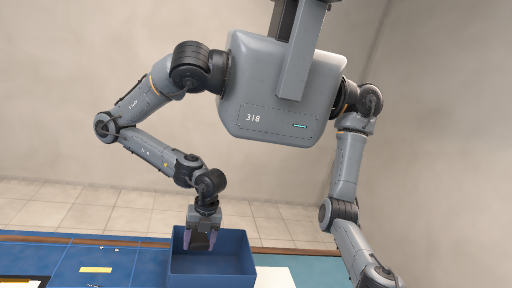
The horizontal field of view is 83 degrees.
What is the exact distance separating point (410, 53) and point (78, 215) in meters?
2.770

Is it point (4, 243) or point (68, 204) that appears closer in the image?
point (4, 243)

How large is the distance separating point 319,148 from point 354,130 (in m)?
2.100

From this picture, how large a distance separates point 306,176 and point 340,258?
5.694ft

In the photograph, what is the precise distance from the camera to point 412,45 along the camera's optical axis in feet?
7.070

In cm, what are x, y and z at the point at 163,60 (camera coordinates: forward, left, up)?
(72.1, 22.9, 20.7)

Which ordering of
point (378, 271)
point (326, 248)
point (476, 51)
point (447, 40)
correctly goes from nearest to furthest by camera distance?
1. point (378, 271)
2. point (476, 51)
3. point (447, 40)
4. point (326, 248)

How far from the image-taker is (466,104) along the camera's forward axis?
1684 mm

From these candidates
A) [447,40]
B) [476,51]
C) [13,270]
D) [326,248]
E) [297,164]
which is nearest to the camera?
[13,270]

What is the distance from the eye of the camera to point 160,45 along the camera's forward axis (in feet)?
7.381

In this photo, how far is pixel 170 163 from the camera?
2.633 ft

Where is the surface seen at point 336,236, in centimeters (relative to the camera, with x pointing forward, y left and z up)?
(72.6, -20.1, -23.1)

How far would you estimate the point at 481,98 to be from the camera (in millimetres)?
1605

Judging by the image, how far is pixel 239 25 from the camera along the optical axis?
7.575ft

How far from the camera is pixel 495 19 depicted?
1.592 meters

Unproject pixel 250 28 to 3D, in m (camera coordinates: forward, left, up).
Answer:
(2.334, 0.044, 0.926)

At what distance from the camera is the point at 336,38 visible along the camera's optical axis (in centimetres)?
250.4

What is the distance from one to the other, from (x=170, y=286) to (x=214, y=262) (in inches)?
9.96

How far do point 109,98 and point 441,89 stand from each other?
2400 millimetres

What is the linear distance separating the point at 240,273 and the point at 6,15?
232.8 centimetres

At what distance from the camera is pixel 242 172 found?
2818 millimetres

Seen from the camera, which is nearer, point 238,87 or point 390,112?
point 238,87

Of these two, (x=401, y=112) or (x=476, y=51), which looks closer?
(x=476, y=51)
